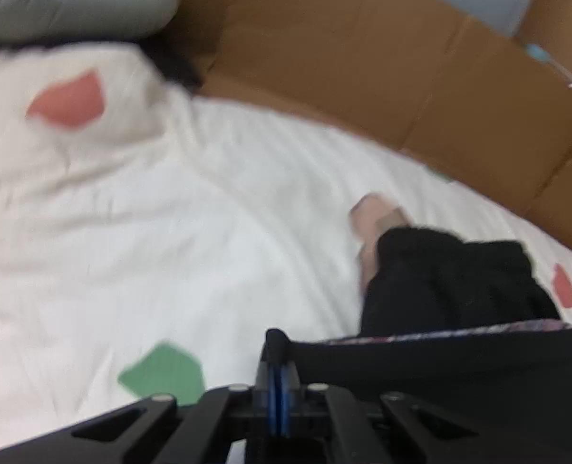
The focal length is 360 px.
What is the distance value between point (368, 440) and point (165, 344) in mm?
132

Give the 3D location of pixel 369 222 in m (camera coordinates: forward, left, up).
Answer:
(0.285, -0.069, 0.009)

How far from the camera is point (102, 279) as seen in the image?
0.18m

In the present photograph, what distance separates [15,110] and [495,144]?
0.52 metres

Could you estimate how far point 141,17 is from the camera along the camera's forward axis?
0.998 ft

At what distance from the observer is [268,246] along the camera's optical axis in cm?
22.9

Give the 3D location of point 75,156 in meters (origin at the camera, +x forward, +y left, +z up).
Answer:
(0.224, 0.156, 0.063)

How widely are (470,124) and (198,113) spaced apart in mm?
332

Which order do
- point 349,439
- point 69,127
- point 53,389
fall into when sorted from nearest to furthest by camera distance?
point 349,439
point 53,389
point 69,127

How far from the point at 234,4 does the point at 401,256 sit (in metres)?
0.41

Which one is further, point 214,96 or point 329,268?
point 214,96

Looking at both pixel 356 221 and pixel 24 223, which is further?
pixel 356 221

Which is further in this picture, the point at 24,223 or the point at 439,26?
the point at 439,26

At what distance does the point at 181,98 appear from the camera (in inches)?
12.53

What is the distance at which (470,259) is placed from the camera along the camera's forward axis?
215 mm

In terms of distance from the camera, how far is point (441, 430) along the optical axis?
7.3 cm

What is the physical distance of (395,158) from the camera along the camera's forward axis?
380 mm

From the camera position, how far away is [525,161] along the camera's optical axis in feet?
1.26

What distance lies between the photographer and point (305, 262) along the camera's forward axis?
0.23 metres

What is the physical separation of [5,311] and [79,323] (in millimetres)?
48

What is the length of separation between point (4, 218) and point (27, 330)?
0.09 metres

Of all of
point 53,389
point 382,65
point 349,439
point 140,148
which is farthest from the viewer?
point 382,65

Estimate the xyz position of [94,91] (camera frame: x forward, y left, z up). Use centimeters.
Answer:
(24.3, 15.6, 12.4)
